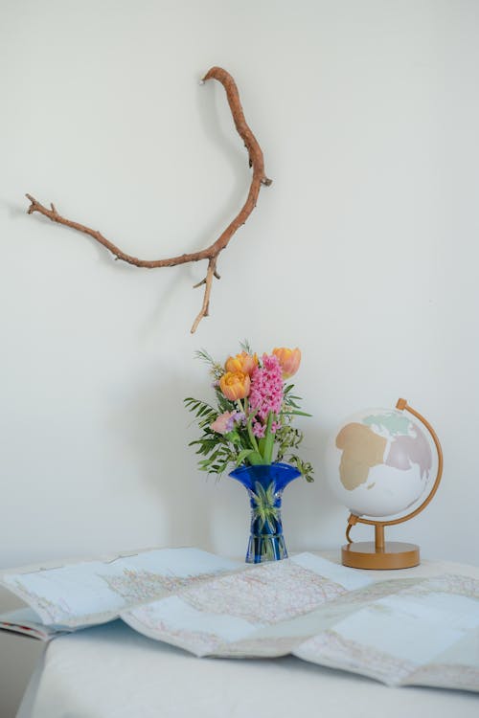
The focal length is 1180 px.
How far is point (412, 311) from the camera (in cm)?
242.4
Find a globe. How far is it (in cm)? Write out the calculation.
Pixel: (378, 462)
Edges: (360, 515), (397, 410)
Size in the image = sqrt((397 - 360)**2 + (515 - 410)**2) = 111 px
Actual size ~ 20.4 cm
Distance from the camera = focal length * actual size / size in the image = 1180 * 20.4 / 111 = 216.9 cm
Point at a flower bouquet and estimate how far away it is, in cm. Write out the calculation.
Pixel: (254, 437)
Edges: (244, 344), (265, 560)
Size in the image = sqrt((265 - 244)**2 + (560 - 344)**2) = 217 px
Actual size ~ 41.6 cm
Distance from the camera = focal length * actual size / size in the image = 1180 * 41.6 / 217 = 226.2 cm
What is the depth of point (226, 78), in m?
2.453
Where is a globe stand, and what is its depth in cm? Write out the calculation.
Pixel: (381, 547)
Edges: (372, 568), (431, 426)
Size in the image = sqrt((431 - 372)**2 + (568 - 426)**2) = 154 px
Actual size ~ 28.1 cm
Distance from the camera = focal length * actual size / size in the image = 1180 * 28.1 / 154 = 215.3 cm
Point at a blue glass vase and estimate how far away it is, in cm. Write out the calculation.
Pixel: (265, 508)
Edges: (265, 465), (265, 560)
Size in the image = 560 - 465 = 95 px
Actual size ~ 18.1 cm
Distance from the camera = focal length * actual size / size in the image = 1180 * 18.1 / 95 = 224.8 cm
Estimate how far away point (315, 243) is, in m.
2.468
